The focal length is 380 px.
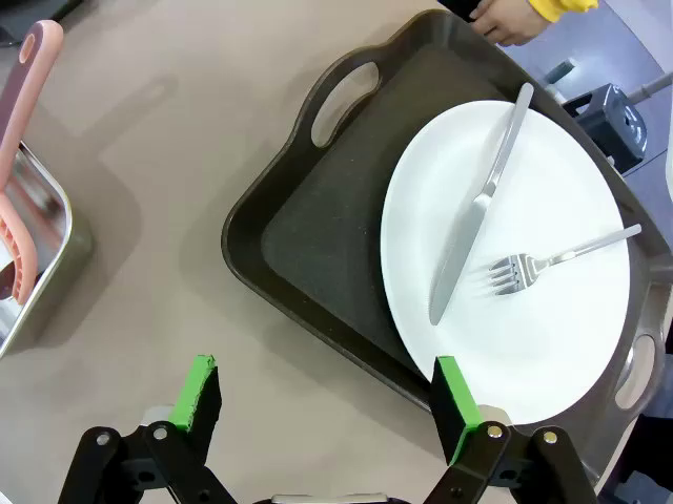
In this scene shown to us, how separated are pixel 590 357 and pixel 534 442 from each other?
0.804 feet

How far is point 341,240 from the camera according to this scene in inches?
9.99

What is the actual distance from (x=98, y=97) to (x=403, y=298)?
0.269 metres

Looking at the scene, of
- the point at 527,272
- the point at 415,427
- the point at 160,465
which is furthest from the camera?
the point at 527,272

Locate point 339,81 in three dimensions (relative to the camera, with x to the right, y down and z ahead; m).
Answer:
(0.001, -0.123, 0.245)

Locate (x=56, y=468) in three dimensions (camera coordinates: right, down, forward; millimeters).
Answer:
(-204, 153, 191)

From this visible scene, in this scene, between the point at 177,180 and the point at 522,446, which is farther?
the point at 177,180

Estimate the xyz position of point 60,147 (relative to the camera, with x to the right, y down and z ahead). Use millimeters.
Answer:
(-205, -82, 221)

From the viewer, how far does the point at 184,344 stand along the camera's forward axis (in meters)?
0.225

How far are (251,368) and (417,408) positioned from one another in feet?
0.388

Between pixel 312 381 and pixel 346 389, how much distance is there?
0.076ft

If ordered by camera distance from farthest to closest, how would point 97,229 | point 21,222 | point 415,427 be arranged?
point 415,427
point 97,229
point 21,222

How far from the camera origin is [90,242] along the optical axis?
0.215 meters

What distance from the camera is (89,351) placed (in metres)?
0.211

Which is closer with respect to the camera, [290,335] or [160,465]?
[160,465]

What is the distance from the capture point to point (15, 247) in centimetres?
16.6

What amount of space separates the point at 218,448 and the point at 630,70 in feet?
8.110

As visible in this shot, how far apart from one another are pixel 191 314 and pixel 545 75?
1692mm

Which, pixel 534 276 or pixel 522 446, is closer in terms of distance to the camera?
pixel 522 446

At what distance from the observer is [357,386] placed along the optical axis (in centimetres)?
24.4

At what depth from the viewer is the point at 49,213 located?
0.603 ft

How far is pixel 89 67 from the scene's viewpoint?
23.2cm

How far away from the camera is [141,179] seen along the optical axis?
232 mm
